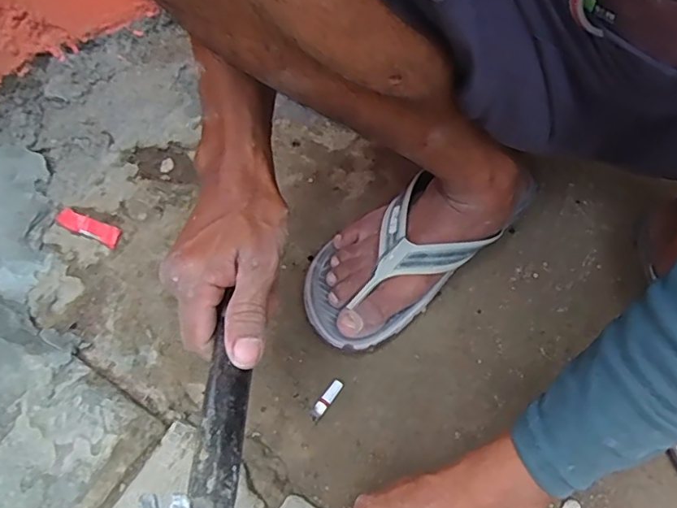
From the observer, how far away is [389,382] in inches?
18.49

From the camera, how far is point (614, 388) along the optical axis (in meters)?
0.277

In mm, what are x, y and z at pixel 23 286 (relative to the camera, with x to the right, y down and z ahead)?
(-297, 32, 542)

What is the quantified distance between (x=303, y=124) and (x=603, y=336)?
17.46 inches

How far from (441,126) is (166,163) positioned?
0.355 metres

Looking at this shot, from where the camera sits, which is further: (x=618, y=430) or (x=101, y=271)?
(x=101, y=271)

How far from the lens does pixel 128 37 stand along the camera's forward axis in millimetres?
720

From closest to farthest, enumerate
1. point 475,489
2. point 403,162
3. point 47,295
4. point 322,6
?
point 322,6 < point 475,489 < point 47,295 < point 403,162

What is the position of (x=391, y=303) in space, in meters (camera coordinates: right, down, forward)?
(0.047, 0.044, 0.475)

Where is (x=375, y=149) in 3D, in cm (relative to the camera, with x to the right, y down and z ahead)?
(4.4, -11.7, 62.6)

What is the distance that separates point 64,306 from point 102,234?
0.081 m

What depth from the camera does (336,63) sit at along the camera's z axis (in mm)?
281

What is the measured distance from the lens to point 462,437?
43.5 cm

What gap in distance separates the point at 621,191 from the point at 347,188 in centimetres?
29.2

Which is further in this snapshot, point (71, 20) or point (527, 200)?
point (71, 20)

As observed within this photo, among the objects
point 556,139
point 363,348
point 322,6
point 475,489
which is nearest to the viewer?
point 322,6

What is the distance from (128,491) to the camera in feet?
1.389

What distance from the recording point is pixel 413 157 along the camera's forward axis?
1.384ft

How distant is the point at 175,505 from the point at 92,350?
305 millimetres

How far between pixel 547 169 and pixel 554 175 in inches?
0.40

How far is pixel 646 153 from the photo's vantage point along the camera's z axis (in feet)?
1.337

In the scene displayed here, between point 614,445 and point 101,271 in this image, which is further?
point 101,271

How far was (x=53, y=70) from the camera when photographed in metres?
0.667
